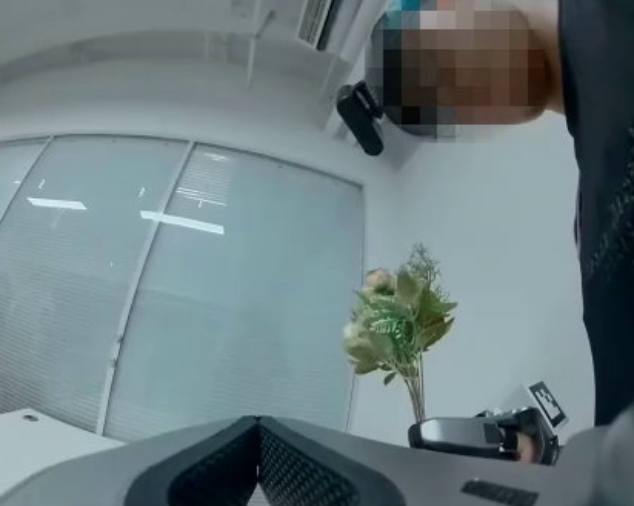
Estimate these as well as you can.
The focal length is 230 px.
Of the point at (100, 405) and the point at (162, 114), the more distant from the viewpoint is the point at (162, 114).
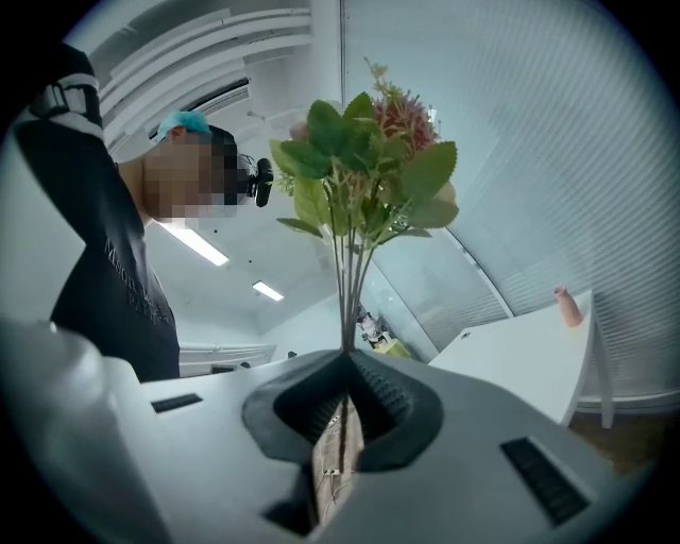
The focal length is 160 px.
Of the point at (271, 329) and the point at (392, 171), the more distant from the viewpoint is the point at (271, 329).
